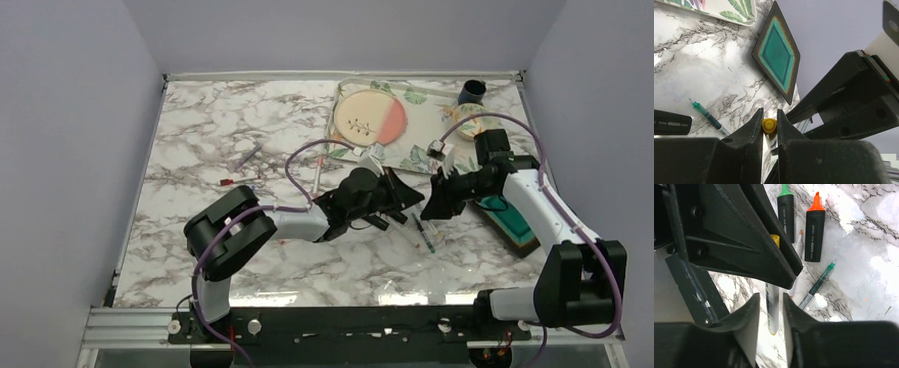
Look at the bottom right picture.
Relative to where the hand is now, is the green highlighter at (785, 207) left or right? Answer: right
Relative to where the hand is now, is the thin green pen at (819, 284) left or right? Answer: right
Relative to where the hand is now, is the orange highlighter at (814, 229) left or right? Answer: right
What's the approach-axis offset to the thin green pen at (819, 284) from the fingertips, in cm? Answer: 5.5 cm
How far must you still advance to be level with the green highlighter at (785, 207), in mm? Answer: 148 mm
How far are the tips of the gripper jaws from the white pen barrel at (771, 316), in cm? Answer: 2.1 cm
